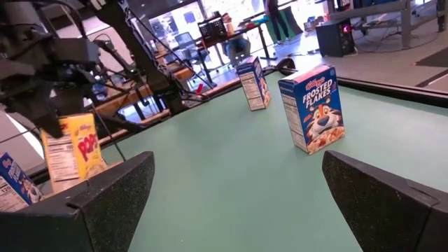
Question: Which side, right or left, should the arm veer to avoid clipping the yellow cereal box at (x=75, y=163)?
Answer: right

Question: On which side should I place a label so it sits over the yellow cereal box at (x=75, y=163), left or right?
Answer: left

